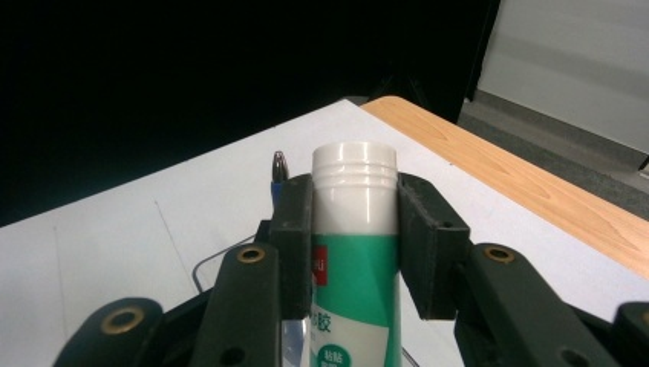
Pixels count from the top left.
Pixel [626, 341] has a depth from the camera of 2 in.
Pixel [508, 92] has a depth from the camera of 63 in.
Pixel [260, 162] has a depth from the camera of 16 in.
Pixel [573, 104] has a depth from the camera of 55 in.
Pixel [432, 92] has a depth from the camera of 53 in.
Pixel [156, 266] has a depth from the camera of 12 in.
